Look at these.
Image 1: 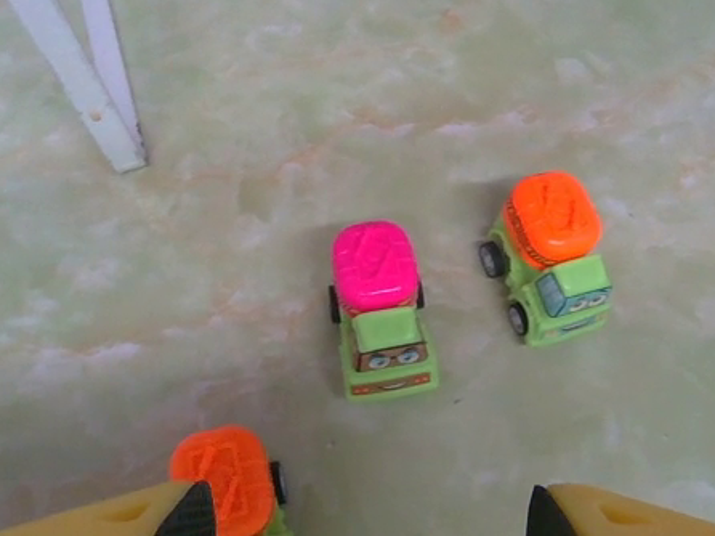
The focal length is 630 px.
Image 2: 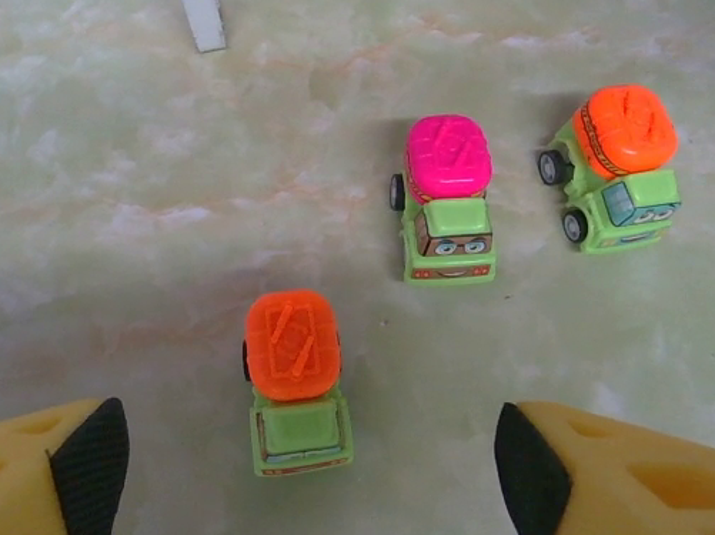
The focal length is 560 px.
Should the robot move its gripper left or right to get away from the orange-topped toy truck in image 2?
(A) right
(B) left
(B) left
